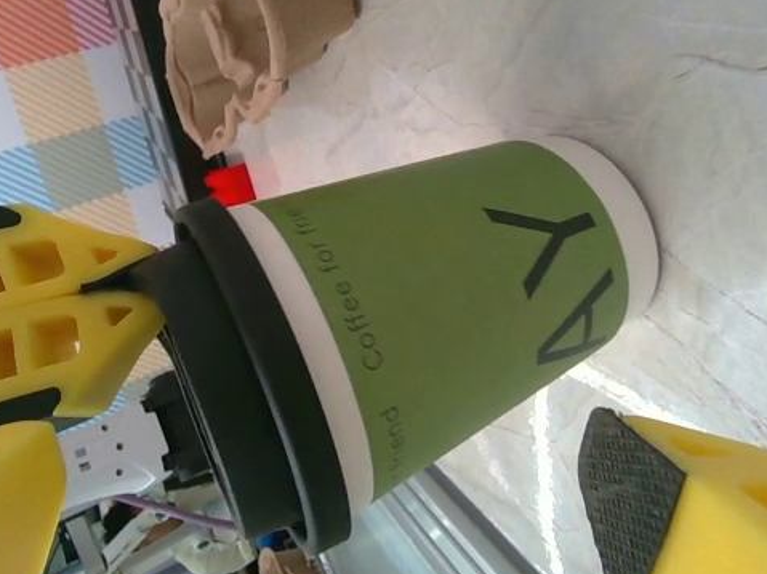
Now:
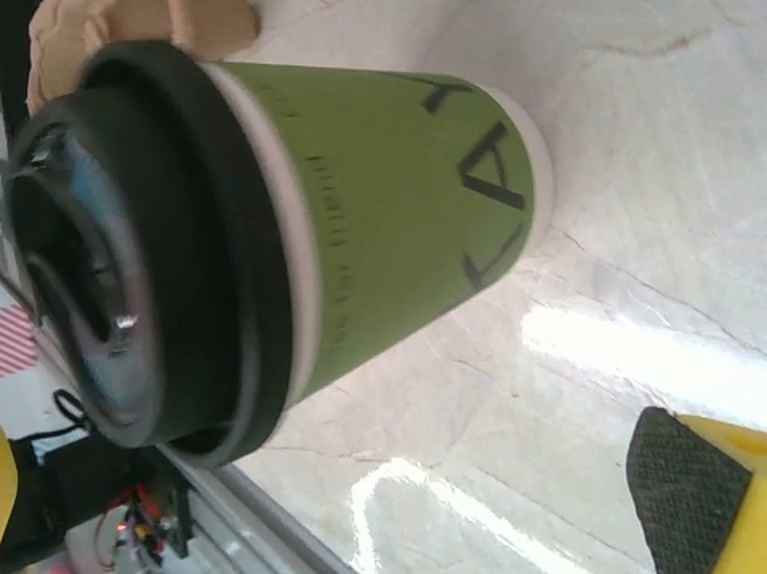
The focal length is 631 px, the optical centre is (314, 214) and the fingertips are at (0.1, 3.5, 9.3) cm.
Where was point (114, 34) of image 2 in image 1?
[226, 19]
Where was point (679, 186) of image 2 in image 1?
out of view
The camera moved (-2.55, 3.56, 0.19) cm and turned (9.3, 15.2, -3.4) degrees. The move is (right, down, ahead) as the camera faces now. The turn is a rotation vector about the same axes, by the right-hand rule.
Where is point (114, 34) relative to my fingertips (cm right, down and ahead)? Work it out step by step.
Match in image 1: (226, 19)
Lens distortion: small
Without the rotation = (226, 19) rotated by (-9.3, -15.2, 3.4) degrees = (61, 107)
Parallax in y = 107 − 34 = 73 px
Pixels from centre = 107 − 214 = -107 px
Depth = (focal length × move down − pixels from centre × move ahead) ÷ parallax = (631 × 3.56 − (-107) × 0.19) ÷ 73 = (2246.36 − (-20.33)) ÷ 73 = 2266.69 ÷ 73 = 31.1 cm
Right of the camera = (x − centre x) × depth ÷ focal length = (114 − 314) × 31.1 ÷ 631 = -9.9 cm
Down from the camera = (y − centre y) × depth ÷ focal length = (34 − 214) × 31.1 ÷ 631 = -8.9 cm
Offset = (right, down, depth) − fingertips = (-9.9, -8.9, 31.1) − (0.1, 3.5, 9.3) = (-10.0, -12.4, 21.8) cm
Between the fingers? no
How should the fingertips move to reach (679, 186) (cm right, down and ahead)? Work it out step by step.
Match in image 1: out of view, so can't triangulate
Estimated depth ≈ 14.9 cm
Right of the camera = (x − centre x) × depth ÷ focal length = (679 − 314) × 14.9 ÷ 631 = 8.6 cm
Down from the camera = (y − centre y) × depth ÷ focal length = (186 − 214) × 14.9 ÷ 631 = -0.7 cm
Offset = (right, down, depth) − fingertips = (8.6, -0.7, 14.9) − (0.1, 3.5, 9.3) = (8.5, -4.2, 5.6) cm
Between the fingers? no
